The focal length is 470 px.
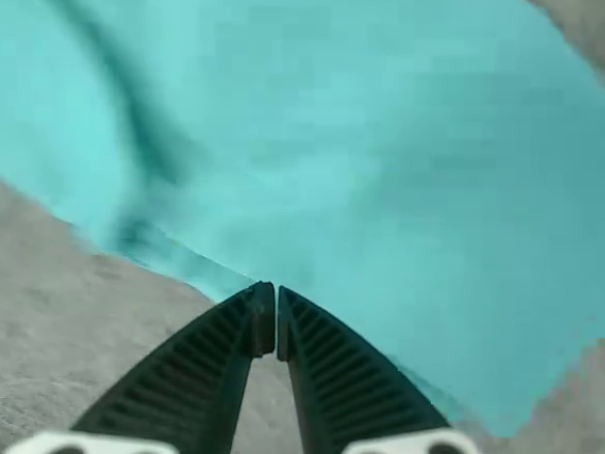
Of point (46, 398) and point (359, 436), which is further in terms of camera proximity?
point (46, 398)

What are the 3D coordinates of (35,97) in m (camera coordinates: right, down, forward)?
(-0.092, -0.045, 0.163)

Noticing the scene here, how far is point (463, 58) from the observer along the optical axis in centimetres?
15.2

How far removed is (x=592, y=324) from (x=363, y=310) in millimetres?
99

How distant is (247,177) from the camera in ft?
0.572

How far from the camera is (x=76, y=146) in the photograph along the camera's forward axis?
0.561 ft

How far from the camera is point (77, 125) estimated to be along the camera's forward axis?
0.549ft

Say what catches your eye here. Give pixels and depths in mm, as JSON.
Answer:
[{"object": "shirt", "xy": [381, 180], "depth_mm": 173}]

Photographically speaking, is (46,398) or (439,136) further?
(46,398)

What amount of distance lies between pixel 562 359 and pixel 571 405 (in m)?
0.032

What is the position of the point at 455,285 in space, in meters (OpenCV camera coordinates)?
(0.063, 0.024, 0.194)

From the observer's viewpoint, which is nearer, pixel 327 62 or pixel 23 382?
pixel 327 62

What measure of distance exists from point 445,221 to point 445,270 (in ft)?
0.074

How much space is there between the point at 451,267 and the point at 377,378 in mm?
106

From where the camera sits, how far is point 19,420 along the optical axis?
24.8 centimetres

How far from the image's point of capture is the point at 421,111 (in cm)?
16.0

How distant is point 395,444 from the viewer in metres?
0.076

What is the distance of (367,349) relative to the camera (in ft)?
0.342
